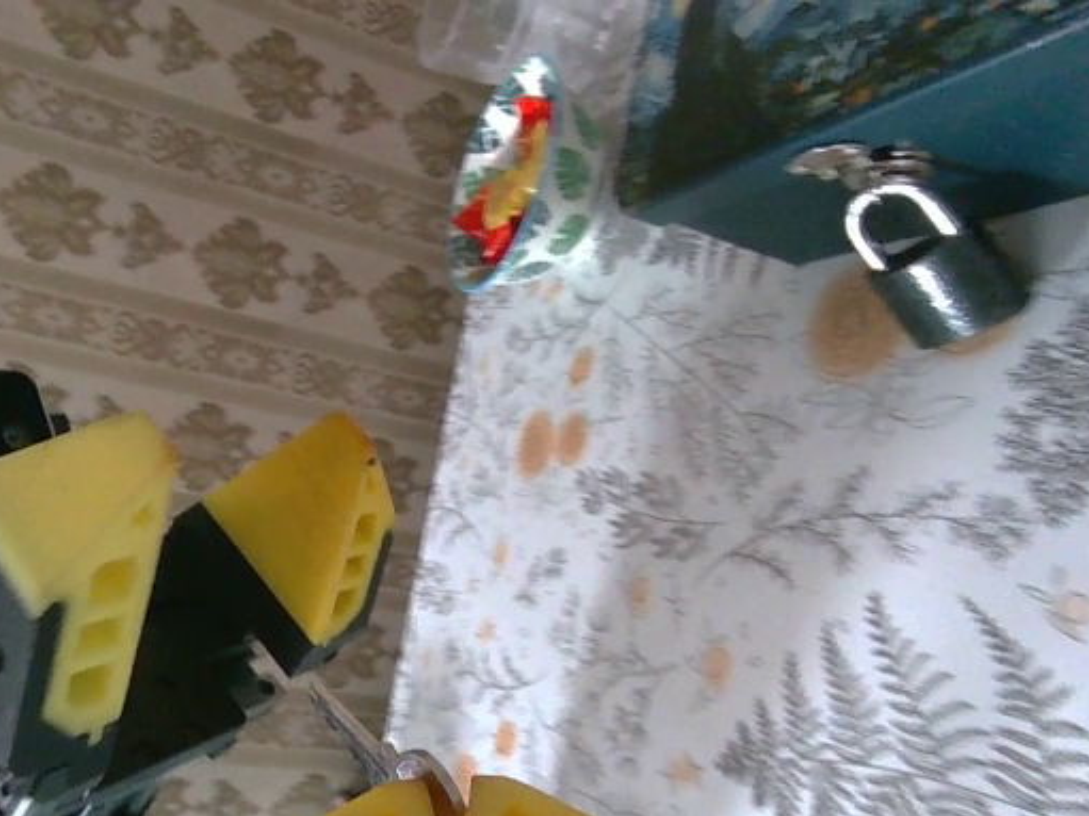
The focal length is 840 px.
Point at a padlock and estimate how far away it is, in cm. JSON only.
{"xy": [951, 286], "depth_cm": 22.0}
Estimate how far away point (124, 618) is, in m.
0.166
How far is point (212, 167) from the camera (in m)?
0.612
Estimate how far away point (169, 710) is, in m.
0.212
